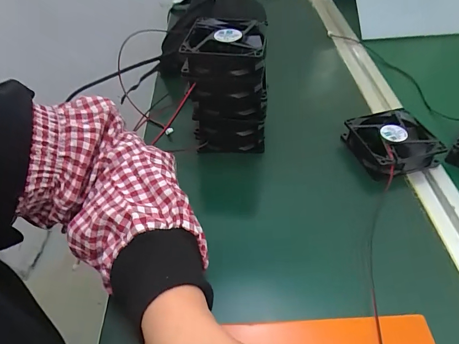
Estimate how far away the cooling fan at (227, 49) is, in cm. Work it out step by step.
Edges: (179, 50), (265, 50)
Actual size ≈ 9.0 cm
Apparent size = 265 − 179 = 86 px
Focal length ≈ 340 px
Depth = focal length × actual size ÷ apparent size = 340 × 9.0 ÷ 86 = 35.6 cm
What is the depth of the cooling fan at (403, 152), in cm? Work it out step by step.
Edges: (341, 135), (447, 150)
Actual size ≈ 12.0 cm
Apparent size = √((447 − 341)² + (150 − 135)²) = 107 px
Depth = focal length × actual size ÷ apparent size = 340 × 12.0 ÷ 107 = 38.1 cm
